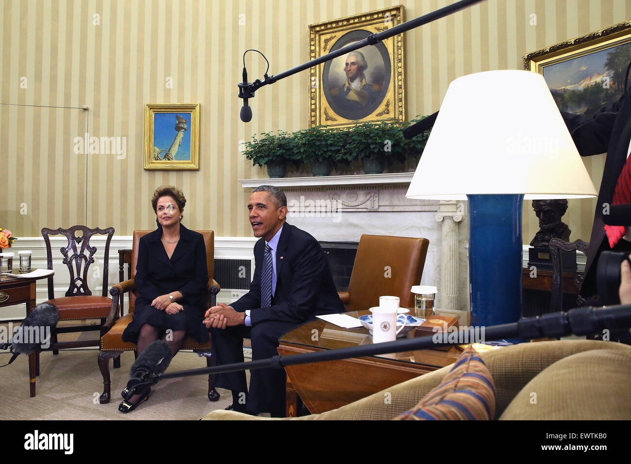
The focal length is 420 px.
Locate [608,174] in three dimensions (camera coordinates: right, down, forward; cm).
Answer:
(87, -17, 126)

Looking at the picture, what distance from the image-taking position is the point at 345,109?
15.9 ft

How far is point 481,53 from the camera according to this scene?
4309mm

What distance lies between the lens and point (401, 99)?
457 cm

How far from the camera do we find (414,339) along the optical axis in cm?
65

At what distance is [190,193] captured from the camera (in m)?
5.35

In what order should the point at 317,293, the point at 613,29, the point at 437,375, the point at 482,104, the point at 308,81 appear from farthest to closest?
the point at 308,81, the point at 613,29, the point at 317,293, the point at 482,104, the point at 437,375

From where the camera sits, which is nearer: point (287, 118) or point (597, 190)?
point (597, 190)

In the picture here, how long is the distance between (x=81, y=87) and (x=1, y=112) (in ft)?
3.28

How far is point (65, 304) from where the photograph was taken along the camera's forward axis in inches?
137

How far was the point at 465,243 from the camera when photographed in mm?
4121

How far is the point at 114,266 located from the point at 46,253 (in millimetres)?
837

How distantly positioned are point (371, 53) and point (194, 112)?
2263mm

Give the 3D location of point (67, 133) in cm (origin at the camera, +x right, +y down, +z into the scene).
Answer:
(-312, -124, 532)

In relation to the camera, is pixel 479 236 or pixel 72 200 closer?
pixel 479 236

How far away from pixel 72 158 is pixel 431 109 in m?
4.39

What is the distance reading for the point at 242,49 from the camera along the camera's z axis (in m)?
5.26

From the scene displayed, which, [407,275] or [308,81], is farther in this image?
[308,81]

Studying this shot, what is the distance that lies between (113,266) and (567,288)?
190 inches

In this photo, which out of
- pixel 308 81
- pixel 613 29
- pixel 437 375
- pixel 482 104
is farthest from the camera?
pixel 308 81

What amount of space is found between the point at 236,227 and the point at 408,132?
356cm

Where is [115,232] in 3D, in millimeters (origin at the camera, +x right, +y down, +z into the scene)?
(-2559, 9, 5402)

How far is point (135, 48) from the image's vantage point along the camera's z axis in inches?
211
